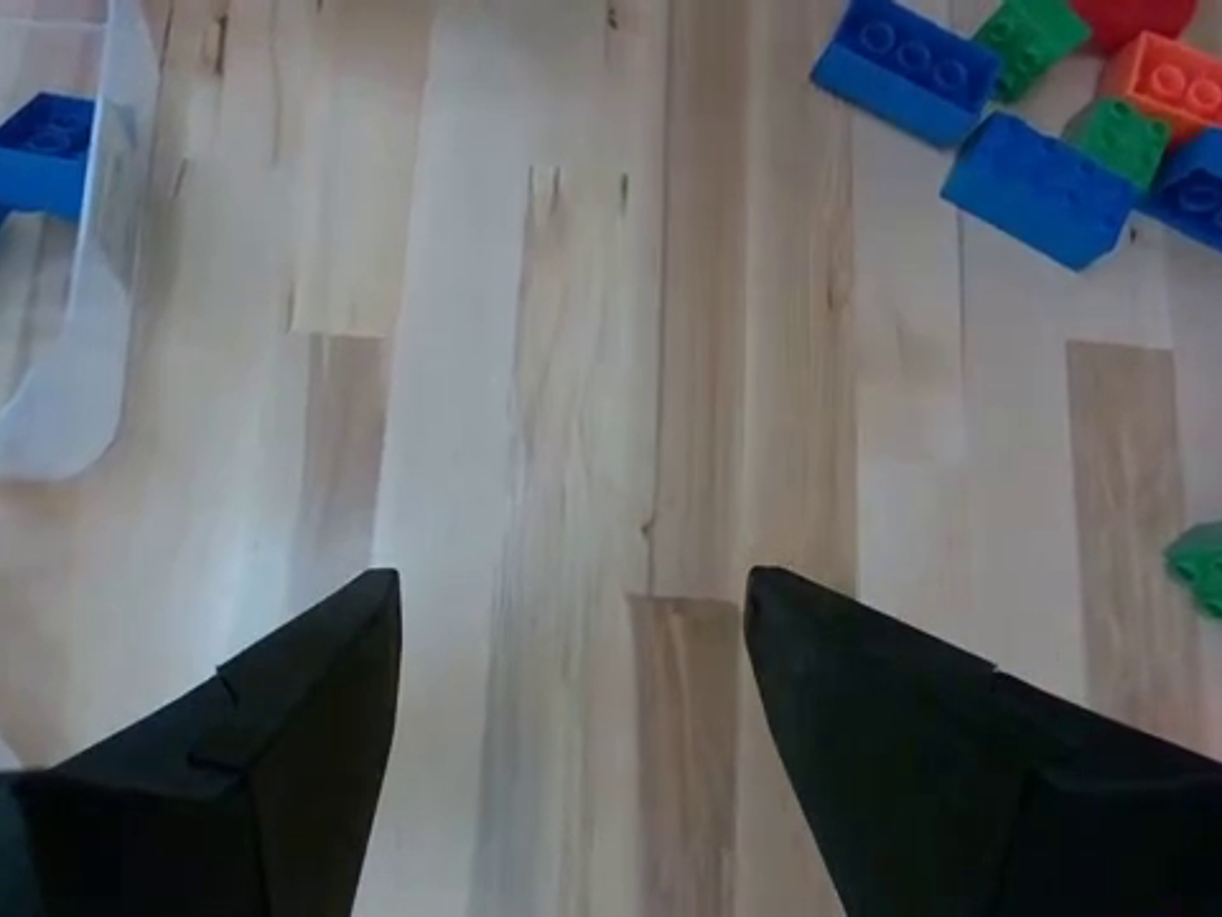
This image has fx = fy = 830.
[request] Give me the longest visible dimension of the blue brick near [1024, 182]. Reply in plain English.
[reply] I make the blue brick near [1024, 182] about 2.6 inches.
